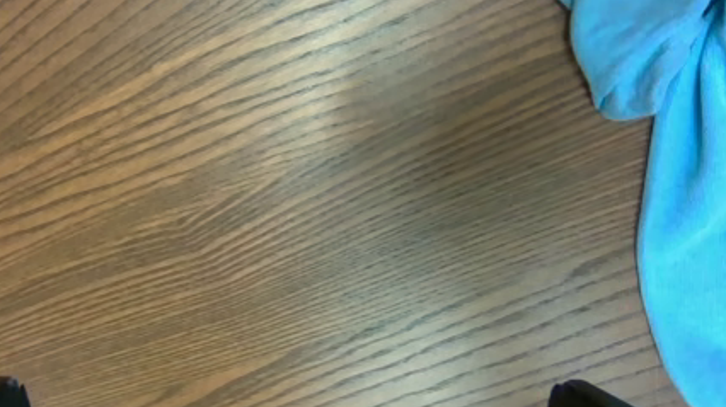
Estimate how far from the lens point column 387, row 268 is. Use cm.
27.7 centimeters

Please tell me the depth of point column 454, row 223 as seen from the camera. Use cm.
26.7 centimeters

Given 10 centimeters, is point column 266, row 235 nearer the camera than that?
No

